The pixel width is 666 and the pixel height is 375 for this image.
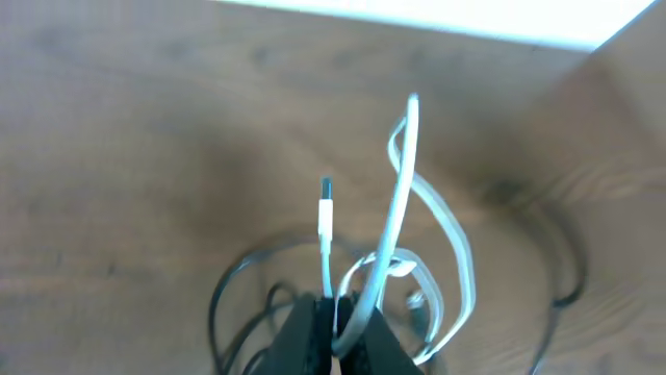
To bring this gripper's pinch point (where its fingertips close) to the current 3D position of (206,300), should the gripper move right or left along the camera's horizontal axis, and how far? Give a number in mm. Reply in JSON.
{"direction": "left", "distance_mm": 104}

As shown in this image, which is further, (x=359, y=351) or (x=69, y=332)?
(x=69, y=332)

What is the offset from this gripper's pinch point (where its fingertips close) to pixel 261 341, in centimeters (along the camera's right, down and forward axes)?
(-5.9, 8.9, 17.8)

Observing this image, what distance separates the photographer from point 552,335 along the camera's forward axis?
36.8 centimetres

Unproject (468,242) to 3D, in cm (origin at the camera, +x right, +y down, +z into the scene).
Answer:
(15.3, 6.1, 38.7)

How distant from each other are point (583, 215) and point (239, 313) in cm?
47.8

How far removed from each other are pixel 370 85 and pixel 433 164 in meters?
0.132

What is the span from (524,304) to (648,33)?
2.185 feet

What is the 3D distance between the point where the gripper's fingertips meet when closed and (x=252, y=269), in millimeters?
215

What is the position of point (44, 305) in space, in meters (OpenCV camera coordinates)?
(-0.207, 0.082, 0.237)

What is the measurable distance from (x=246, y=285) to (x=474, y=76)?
46.8 cm

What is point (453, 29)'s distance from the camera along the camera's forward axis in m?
0.577

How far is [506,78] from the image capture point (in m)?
0.564

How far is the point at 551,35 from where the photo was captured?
680mm

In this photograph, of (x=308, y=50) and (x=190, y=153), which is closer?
(x=190, y=153)

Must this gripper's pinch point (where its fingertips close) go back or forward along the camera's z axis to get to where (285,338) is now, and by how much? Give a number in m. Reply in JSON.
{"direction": "back", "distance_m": 0.028}

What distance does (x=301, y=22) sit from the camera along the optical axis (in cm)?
45.9

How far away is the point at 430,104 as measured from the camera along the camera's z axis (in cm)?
47.1

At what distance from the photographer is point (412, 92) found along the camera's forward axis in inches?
18.47

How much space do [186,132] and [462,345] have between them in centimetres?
34.1

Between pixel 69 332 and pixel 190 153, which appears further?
pixel 190 153

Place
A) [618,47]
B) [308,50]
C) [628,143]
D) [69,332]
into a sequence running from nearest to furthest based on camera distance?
1. [69,332]
2. [308,50]
3. [628,143]
4. [618,47]

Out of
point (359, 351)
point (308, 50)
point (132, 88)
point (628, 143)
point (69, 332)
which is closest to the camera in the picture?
point (359, 351)

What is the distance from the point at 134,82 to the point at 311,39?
0.738 ft

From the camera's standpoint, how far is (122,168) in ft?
0.970

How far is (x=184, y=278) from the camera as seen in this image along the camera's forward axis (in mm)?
274

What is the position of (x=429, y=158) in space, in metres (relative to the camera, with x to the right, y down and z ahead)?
(0.117, -0.038, 0.424)
